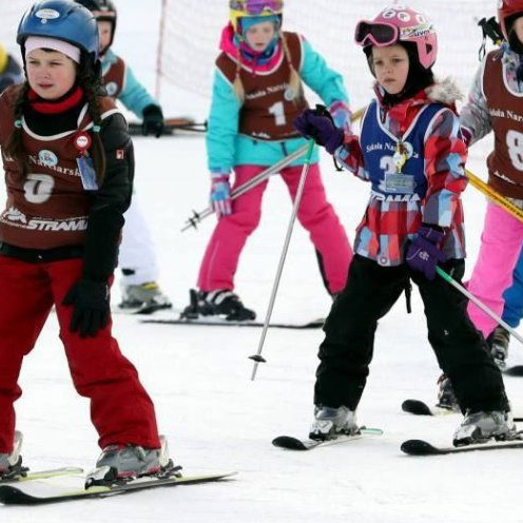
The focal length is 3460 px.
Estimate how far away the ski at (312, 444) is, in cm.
1175.0
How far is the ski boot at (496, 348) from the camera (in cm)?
1536.7
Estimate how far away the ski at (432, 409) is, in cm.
1325.8
